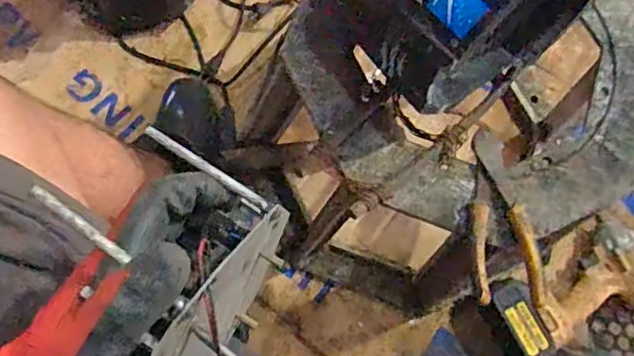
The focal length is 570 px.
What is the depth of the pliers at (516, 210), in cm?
53.4
